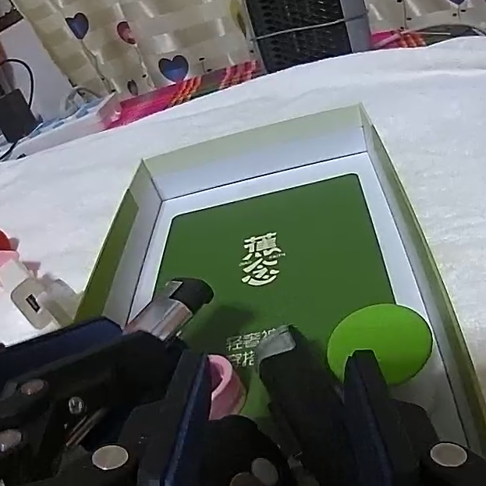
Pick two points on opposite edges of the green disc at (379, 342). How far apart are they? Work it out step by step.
True size ≈ 3.3 cm
Opposite edges: (329, 337), (432, 348)
Size in the image = √((432 - 329)² + (348 - 337)²) = 104 px
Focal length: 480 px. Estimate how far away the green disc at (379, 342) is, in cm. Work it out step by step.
Depth = focal length × true size / size in the image = 480 × 3.3 / 104 = 15.2 cm
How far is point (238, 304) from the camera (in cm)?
22.0
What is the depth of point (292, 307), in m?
0.209
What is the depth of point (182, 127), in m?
0.417
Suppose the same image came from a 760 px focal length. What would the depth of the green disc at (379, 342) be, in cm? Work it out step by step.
Depth = focal length × true size / size in the image = 760 × 3.3 / 104 = 24.1 cm
